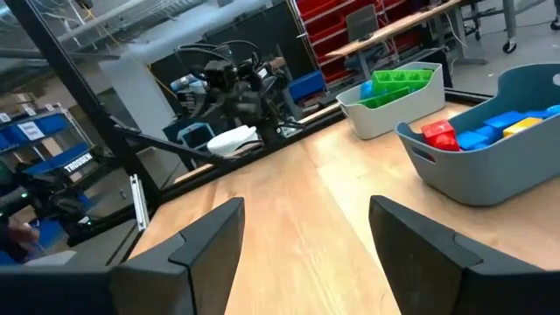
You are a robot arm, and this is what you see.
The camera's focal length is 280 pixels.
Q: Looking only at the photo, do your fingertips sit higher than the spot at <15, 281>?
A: yes
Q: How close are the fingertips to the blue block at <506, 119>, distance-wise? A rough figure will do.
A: 38 cm
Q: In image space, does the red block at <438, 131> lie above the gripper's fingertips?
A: yes
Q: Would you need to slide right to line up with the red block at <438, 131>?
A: yes
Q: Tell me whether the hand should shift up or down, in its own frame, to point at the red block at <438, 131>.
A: down
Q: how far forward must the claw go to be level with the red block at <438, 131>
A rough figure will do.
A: 24 cm
